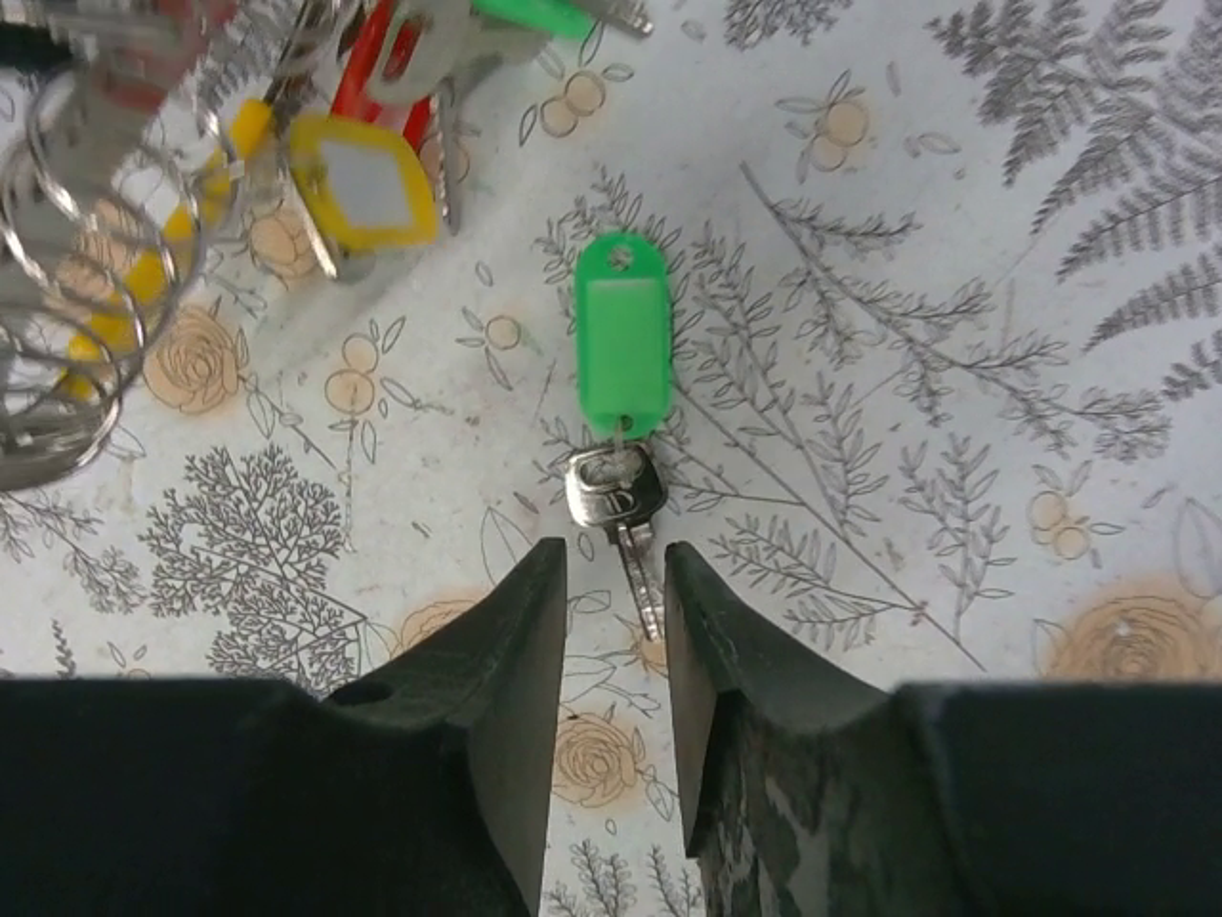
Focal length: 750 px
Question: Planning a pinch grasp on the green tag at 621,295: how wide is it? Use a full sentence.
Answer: The green tag at 621,295 is approximately 0.9 in in width.

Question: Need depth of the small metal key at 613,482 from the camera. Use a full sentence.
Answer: Looking through the camera, the small metal key at 613,482 is about 7.3 in away.

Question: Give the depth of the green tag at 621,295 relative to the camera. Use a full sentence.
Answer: From the lens, the green tag at 621,295 is about 6.8 in away.

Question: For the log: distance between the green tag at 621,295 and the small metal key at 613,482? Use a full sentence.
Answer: The distance separating the green tag at 621,295 and the small metal key at 613,482 is roughly 1.8 in.

